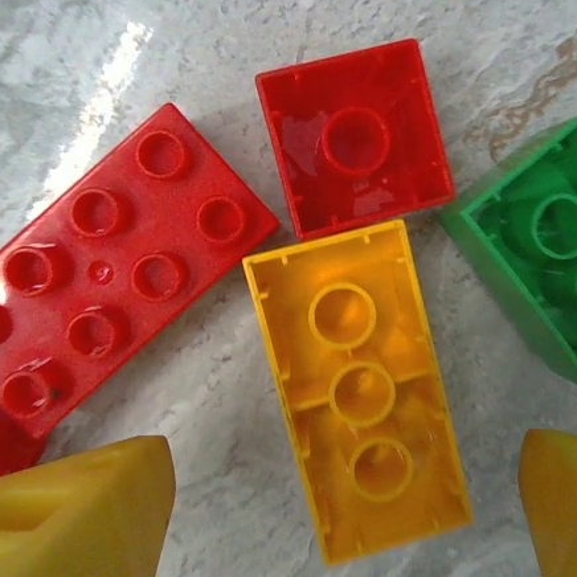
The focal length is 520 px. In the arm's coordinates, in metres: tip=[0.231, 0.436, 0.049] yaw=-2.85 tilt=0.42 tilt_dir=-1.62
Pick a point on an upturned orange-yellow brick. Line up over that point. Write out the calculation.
Upturned orange-yellow brick: at (359, 392)
Going straight down, the gripper lands at: (338, 434)
Offset right in the image ≈ 0.005 m
Offset up in the image ≈ 0.008 m
Image right, in the arm's axes = (cos(yaw), sin(yaw)) = (cos(-2.85), sin(-2.85)) = (-0.958, -0.287)
Image up, in the arm's axes = (-sin(yaw), cos(yaw)) = (0.287, -0.958)
Move = offset right × image right + offset up × image up = 0.005 × (-0.958, -0.287) + 0.008 × (0.287, -0.958) = (-0.002, -0.009) m
Target = tip + move = (0.231, 0.436) + (-0.002, -0.009) = (0.229, 0.427) m
Length of the move = √((-0.002)² + (-0.009)²) = 0.009 m
Lined up already (within 0.02 m)? 0.009 < 0.02, so yes
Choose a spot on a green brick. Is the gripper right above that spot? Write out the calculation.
Green brick: at (573, 249)
Going straight down, the gripper lands at: (338, 434)
Offset right in the image ≈ 0.048 m
Offset up in the image ≈ 0.036 m
Image right, in the arm's axes = (cos(yaw), sin(yaw)) = (cos(-2.85), sin(-2.85)) = (-0.958, -0.287)
Image up, in the arm's axes = (-sin(yaw), cos(yaw)) = (0.287, -0.958)
Move = offset right × image right + offset up × image up = 0.048 × (-0.958, -0.287) + 0.036 × (0.287, -0.958) = (-0.036, -0.048) m
Target = tip + move = (0.231, 0.436) + (-0.036, -0.048) = (0.195, 0.388) m
Length of the move = √((-0.036)² + (-0.048)²) = 0.060 m
Lined up (within 0.02 m)? 0.060 ≥ 0.02, so no
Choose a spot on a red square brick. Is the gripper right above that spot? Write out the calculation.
Red square brick: at (352, 138)
Going straight down, the gripper lands at: (338, 434)
Offset right in the image ≈ 0.004 m
Offset up in the image ≈ 0.058 m
Image right, in the arm's axes = (cos(yaw), sin(yaw)) = (cos(-2.85), sin(-2.85)) = (-0.958, -0.287)
Image up, in the arm's axes = (-sin(yaw), cos(yaw)) = (0.287, -0.958)
Move = offset right × image right + offset up × image up = 0.004 × (-0.958, -0.287) + 0.058 × (0.287, -0.958) = (0.013, -0.057) m
Target = tip + move = (0.231, 0.436) + (0.013, -0.057) = (0.244, 0.379) m
Length of the move = √(0.013² + (-0.057)²) = 0.058 m
Lined up (within 0.02 m)? 0.058 ≥ 0.02, so no
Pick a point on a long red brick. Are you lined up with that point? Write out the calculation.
Long red brick: at (94, 266)
Going straight down, the gripper lands at: (338, 434)
Offset right in the image ≈ -0.046 m
Offset up in the image ≈ 0.035 m
Image right, in the arm's axes = (cos(yaw), sin(yaw)) = (cos(-2.85), sin(-2.85)) = (-0.958, -0.287)
Image up, in the arm's axes = (-sin(yaw), cos(yaw)) = (0.287, -0.958)
Move = offset right × image right + offset up × image up = -0.046 × (-0.958, -0.287) + 0.035 × (0.287, -0.958) = (0.054, -0.020) m
Target = tip + move = (0.231, 0.436) + (0.054, -0.020) = (0.285, 0.416) m
Length of the move = √(0.054² + (-0.020)²) = 0.058 m
Lined up (within 0.02 m)? 0.058 ≥ 0.02, so no
